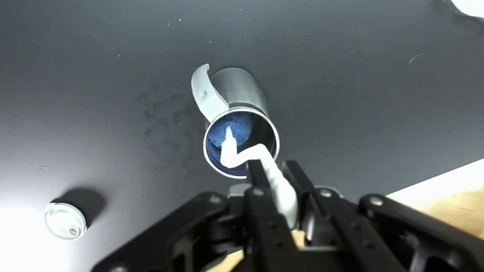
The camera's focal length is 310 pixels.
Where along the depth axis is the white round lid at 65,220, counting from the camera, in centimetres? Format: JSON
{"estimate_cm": 63.6}
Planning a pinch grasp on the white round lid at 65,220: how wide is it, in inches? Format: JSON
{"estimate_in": 3.4}
